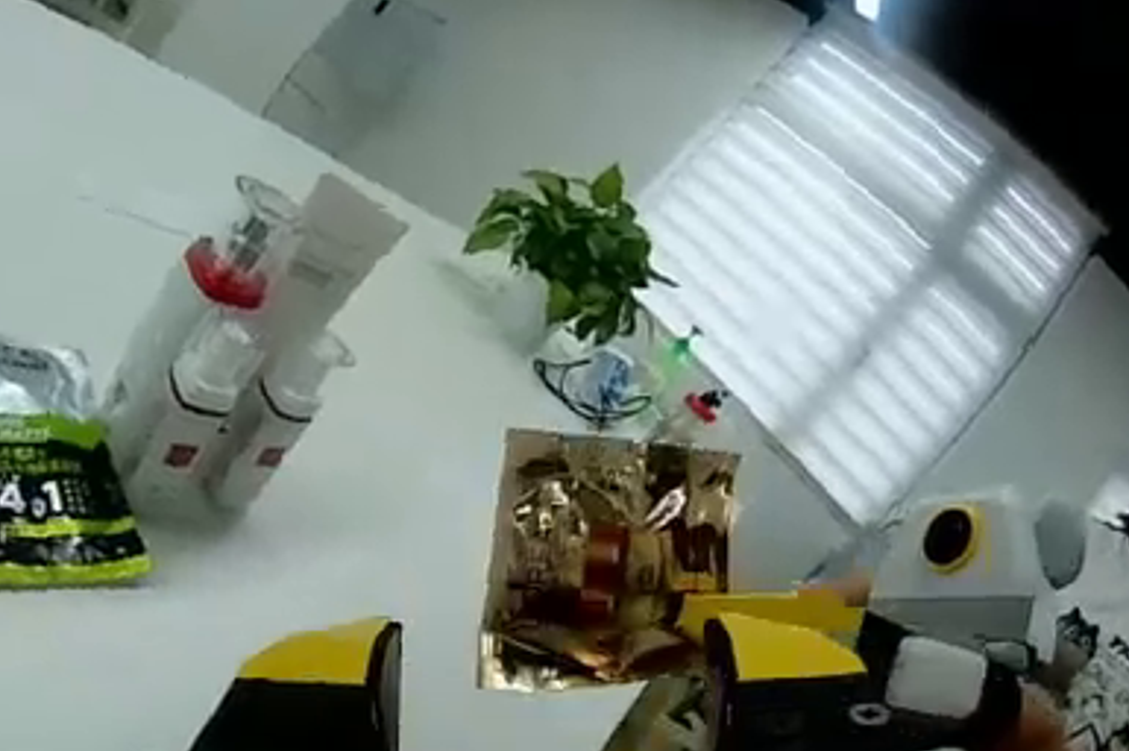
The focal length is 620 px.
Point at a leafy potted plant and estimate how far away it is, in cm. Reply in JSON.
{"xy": [570, 230], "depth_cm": 109.9}
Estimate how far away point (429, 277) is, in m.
1.089
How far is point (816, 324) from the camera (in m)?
2.366
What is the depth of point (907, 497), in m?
2.139
